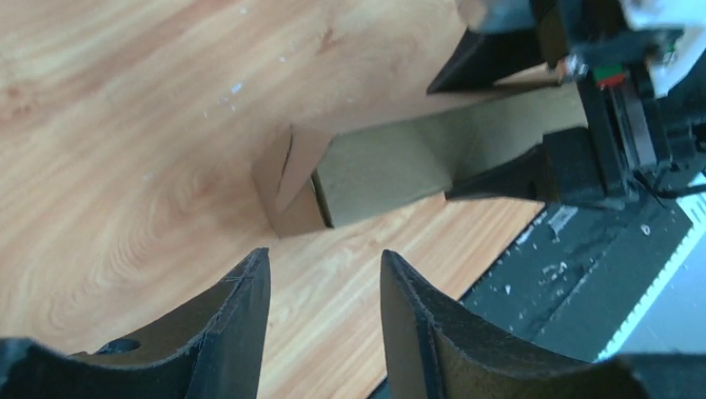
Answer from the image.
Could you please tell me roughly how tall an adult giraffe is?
An adult giraffe is usually about 4.3 to 5.5 metres tall.
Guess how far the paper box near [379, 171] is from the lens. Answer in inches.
8.2 inches
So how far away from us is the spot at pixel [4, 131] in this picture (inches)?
9.4 inches
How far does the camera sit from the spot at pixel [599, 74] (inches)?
5.1 inches
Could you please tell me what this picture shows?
A robot gripper is holding an open brown cardboard box over a wood-grain surface, while another gripper's dark fingers are visible in the foreground.
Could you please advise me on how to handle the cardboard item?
Grip it gently by its walls so that the thin cardboard doesn't bend or get crushed.
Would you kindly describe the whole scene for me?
The view looks down on a light wood-grain surface, with two dark gripper fingers at the bottom edge. Towards the upper right, another black gripper holds a brown cardboard box with folded flaps. Beyond the edge of the wood-grain surface, at the lower right, there is a dark area with a pale strip.
